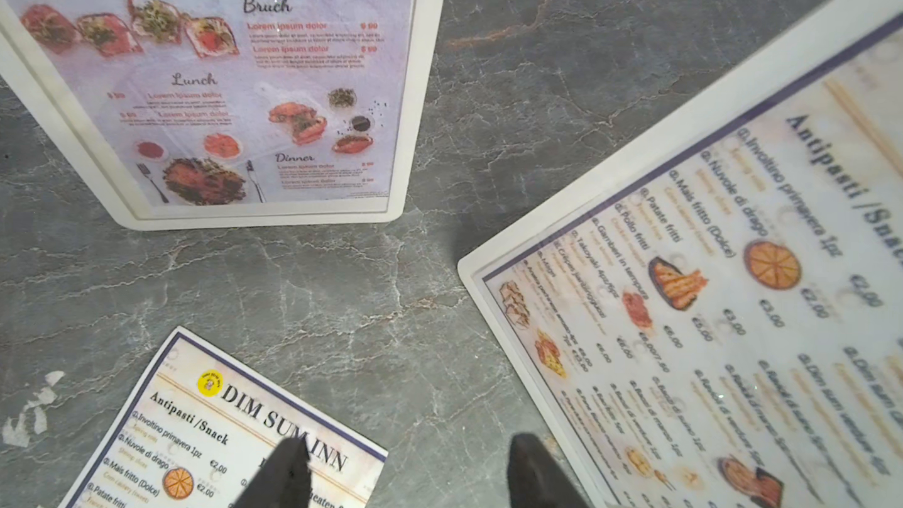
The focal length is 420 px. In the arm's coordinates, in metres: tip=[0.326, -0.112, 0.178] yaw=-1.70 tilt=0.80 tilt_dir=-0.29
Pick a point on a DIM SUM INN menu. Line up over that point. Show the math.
DIM SUM INN menu: pixel (204, 419)
Where the gripper would land: (355, 405)
Offset right in the image: about -0.083 m
Offset up in the image: about -0.006 m
Image right, in the arm's axes = (cos(yaw), sin(yaw)) = (cos(-1.70), sin(-1.70)) = (-0.129, -0.992)
Image up, in the arm's axes = (-sin(yaw), cos(yaw)) = (0.992, -0.129)
Move = offset right * image right + offset up * image up = -0.083 * (-0.129, -0.992) + (-0.006) * (0.992, -0.129) = (0.005, 0.083) m
Goal = tip + move = (0.326, -0.112) + (0.005, 0.083) = (0.331, -0.029) m
Length of the move = sqrt(0.005^2 + 0.083^2) = 0.083 m
Lined up to begin with (within 0.02 m)? 0.083 >= 0.02, so no
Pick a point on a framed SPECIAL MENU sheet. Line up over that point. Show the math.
Framed SPECIAL MENU sheet: pixel (196, 0)
Where the gripper would land: (355, 405)
Offset right in the image: about -0.068 m
Offset up in the image: about 0.133 m
Image right, in the arm's axes = (cos(yaw), sin(yaw)) = (cos(-1.70), sin(-1.70)) = (-0.129, -0.992)
Image up, in the arm's axes = (-sin(yaw), cos(yaw)) = (0.992, -0.129)
Move = offset right * image right + offset up * image up = -0.068 * (-0.129, -0.992) + 0.133 * (0.992, -0.129) = (0.141, 0.050) m
Goal = tip + move = (0.326, -0.112) + (0.141, 0.050) = (0.467, -0.062) m
Length of the move = sqrt(0.141^2 + 0.050^2) = 0.150 m
Lined up to begin with (within 0.02 m)? 0.150 >= 0.02, so no
